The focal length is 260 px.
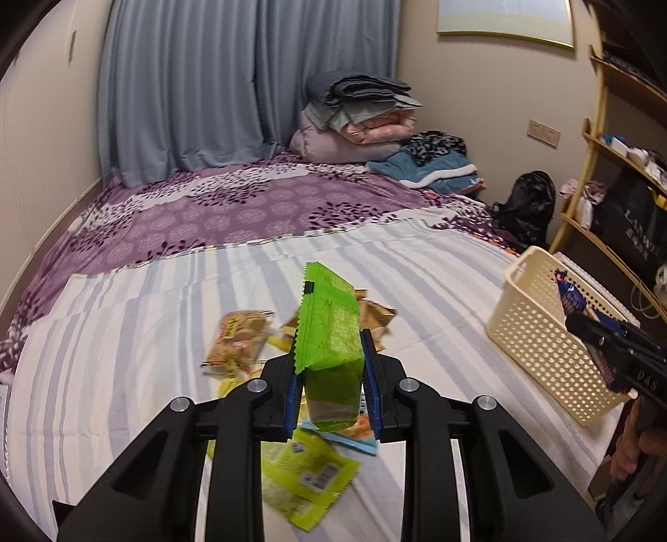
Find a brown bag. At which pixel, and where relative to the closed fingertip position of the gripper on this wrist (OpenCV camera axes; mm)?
(375,317), offset (59, 23, 199)

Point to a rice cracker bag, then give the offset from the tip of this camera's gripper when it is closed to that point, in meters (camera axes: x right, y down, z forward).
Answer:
[239,339], offset (-0.104, 0.041, 0.144)

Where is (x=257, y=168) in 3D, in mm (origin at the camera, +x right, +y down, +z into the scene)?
(-380, -540, 1206)

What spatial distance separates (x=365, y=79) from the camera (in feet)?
3.341

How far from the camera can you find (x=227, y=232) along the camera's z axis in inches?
27.47

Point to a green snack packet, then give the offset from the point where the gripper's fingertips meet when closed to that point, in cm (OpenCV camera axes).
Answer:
(329,333), offset (0.0, -1.2, -3.3)

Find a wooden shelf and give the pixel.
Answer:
(619,157)

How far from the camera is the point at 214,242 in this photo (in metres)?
0.650

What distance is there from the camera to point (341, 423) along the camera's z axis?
112 mm

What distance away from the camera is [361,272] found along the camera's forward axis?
46.7 cm

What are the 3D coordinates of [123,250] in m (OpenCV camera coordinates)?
(-0.631, -0.070, 0.591)

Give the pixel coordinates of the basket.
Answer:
(538, 329)

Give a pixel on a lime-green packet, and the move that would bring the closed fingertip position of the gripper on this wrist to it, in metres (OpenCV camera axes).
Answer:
(307, 475), offset (-0.019, 0.128, 0.029)

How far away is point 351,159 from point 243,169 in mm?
575

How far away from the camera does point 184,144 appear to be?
3.570 feet

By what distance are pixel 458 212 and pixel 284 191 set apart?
0.730 m

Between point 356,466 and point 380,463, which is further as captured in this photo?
point 380,463

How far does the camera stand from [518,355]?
28.2 cm

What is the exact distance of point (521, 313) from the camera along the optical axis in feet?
0.871

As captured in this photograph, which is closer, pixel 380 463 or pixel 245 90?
pixel 380 463

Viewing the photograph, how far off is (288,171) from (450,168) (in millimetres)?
835

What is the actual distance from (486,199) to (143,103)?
6.225 feet

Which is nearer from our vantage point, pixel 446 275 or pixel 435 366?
pixel 435 366
